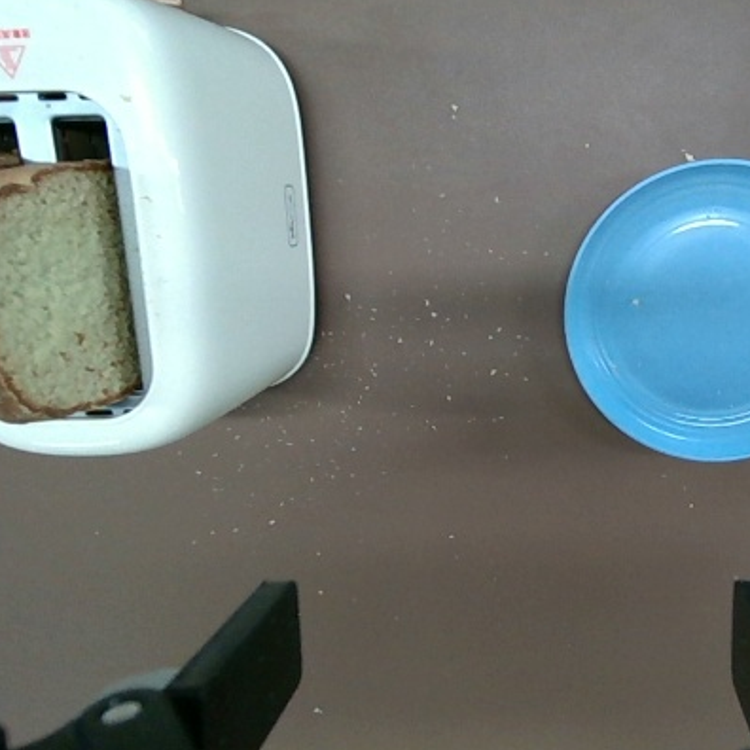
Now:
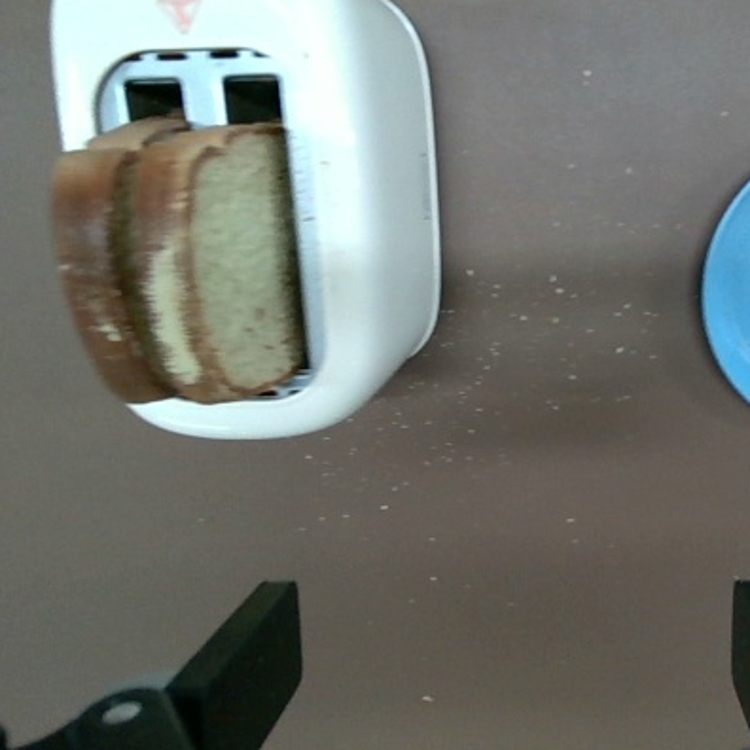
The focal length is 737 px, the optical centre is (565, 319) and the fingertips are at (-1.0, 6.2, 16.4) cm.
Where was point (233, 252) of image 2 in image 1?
[44, 282]
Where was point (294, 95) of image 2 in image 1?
[117, 135]
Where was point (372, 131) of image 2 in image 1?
[199, 168]
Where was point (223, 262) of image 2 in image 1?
[29, 291]
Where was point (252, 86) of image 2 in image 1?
[87, 125]
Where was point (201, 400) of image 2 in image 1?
[8, 419]
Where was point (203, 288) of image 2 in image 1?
out of view
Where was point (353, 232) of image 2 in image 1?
[177, 261]
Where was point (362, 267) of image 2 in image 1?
[188, 294]
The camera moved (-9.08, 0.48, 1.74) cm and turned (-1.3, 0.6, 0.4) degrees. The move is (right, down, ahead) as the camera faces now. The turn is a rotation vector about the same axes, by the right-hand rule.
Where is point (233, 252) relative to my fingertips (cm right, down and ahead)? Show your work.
Same point in image 1: (44, 282)
Lens distortion: small
Without the rotation = (44, 282) rotated by (1.3, -0.6, -0.4) degrees = (31, 269)
Shift in x = 31 - 233 = -202 px
Pixels from centre = 31 - 565 = -534 px
Depth = (focal length × move right - pixels from centre × move ahead) / shift = (737 × (-9.08) - (-534) × 1.74) / (-202) = (-6691.96 - (-929.16)) / (-202) = -5762.8 / (-202) = 28.5 cm
Right of the camera = (x - centre x) × depth / focal length = (233 - 565) × 28.5 / 737 = -12.8 cm
Down from the camera = (y - centre y) × depth / focal length = (252 - 319) × 28.5 / 737 = -2.6 cm
Offset = (right, down, depth) - fingertips = (-12.8, -2.6, 28.5) - (-1.0, 6.2, 16.4) = (-11.8, -8.8, 12.1) cm
Between the fingers? no
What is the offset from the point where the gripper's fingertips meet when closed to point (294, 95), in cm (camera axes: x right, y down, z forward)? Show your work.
Same point in image 1: (117, 135)
Lens distortion: small
Without the rotation = (117, 135) rotated by (1.3, -0.6, -0.4) degrees = (102, 119)
Shift in x = 102 - 294 = -192 px
Pixels from centre = 102 - 565 = -463 px
Depth = (focal length × move right - pixels from centre × move ahead) / shift = (737 × (-9.08) - (-463) × 1.74) / (-192) = (-6691.96 - (-805.62)) / (-192) = -5886.34 / (-192) = 30.7 cm
Right of the camera = (x - centre x) × depth / focal length = (294 - 565) × 30.7 / 737 = -11.3 cm
Down from the camera = (y - centre y) × depth / focal length = (95 - 319) × 30.7 / 737 = -9.3 cm
Offset = (right, down, depth) - fingertips = (-11.3, -9.3, 30.7) - (-1.0, 6.2, 16.4) = (-10.3, -15.5, 14.3) cm
Between the fingers? no
